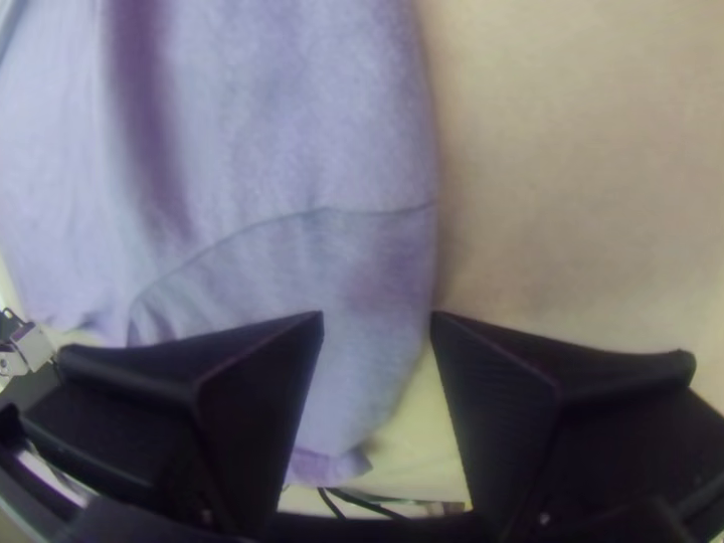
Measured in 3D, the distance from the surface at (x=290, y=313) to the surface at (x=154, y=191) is 76 mm.
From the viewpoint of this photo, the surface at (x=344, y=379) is 143 mm away.
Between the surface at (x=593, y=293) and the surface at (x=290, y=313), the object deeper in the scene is the surface at (x=290, y=313).
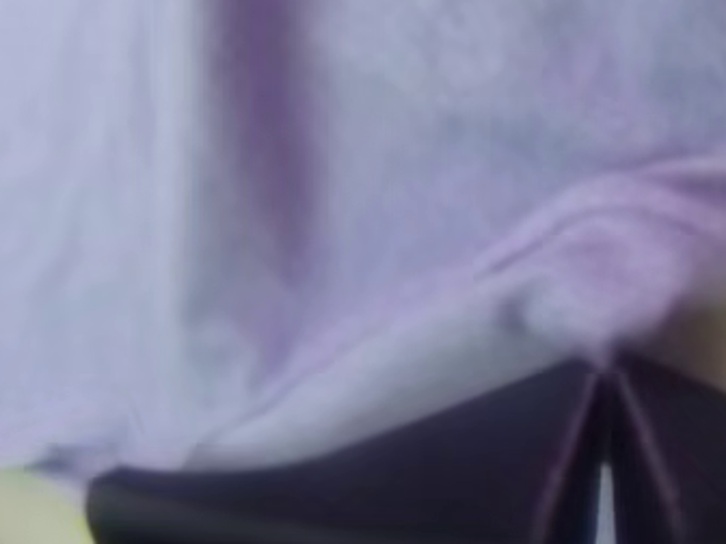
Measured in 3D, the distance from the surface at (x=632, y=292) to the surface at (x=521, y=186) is 28 mm.
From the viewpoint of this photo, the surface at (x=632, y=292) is 106 mm away.
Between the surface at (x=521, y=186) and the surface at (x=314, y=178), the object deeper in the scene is the surface at (x=314, y=178).
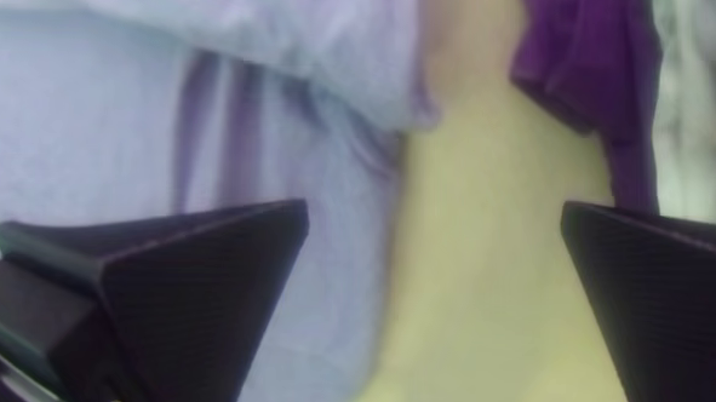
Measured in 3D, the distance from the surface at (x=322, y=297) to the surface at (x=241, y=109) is 117 mm.
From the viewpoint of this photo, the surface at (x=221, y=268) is 77 mm away.
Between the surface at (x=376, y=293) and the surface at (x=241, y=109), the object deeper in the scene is the surface at (x=376, y=293).
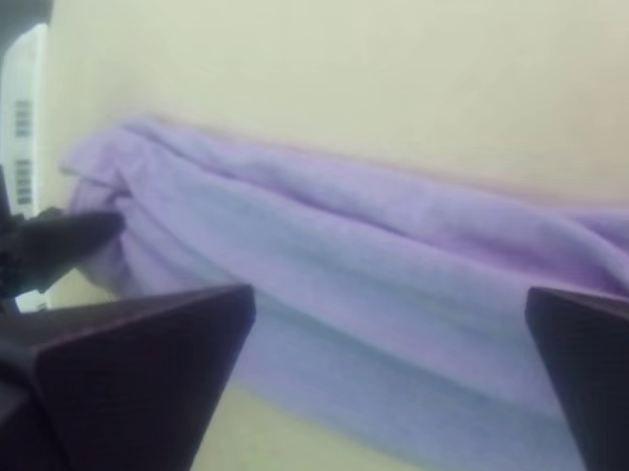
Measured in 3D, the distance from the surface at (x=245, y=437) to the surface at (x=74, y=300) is 329 mm.
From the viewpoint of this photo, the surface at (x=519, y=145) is 152 mm away.
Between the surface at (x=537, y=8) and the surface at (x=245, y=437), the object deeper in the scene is the surface at (x=245, y=437).
